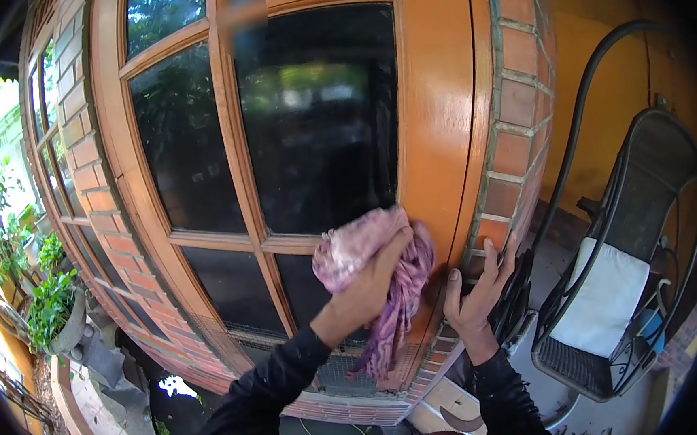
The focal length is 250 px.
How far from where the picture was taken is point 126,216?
0.372 meters

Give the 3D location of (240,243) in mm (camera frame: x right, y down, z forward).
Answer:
(-180, 44, 388)

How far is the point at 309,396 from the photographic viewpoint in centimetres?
77.2

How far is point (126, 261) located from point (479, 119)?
2.598 ft

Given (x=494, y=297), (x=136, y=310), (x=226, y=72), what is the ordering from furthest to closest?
(x=136, y=310), (x=494, y=297), (x=226, y=72)

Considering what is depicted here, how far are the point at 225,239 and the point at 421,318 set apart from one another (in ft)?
1.268

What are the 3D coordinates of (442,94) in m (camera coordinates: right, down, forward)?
(0.104, -0.133, 0.233)

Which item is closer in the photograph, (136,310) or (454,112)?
(454,112)

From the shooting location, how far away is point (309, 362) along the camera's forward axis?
32.6cm

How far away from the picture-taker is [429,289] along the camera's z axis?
38.3 cm

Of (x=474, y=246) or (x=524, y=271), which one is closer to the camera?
(x=474, y=246)

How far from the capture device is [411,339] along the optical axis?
47.9 cm

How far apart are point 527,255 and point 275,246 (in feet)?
2.910

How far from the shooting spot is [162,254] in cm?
43.5

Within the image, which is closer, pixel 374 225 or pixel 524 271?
pixel 374 225

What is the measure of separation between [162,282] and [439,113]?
0.664 metres

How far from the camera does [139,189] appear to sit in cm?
34.4

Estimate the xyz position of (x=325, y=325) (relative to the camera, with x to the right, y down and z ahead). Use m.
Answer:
(-0.031, 0.155, 0.333)

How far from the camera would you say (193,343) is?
63.6 centimetres

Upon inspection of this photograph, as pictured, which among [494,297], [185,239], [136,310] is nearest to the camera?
[494,297]

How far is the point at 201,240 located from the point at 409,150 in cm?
38.1

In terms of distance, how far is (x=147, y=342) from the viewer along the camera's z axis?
86.3 cm

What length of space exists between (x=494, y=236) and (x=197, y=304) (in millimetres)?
652
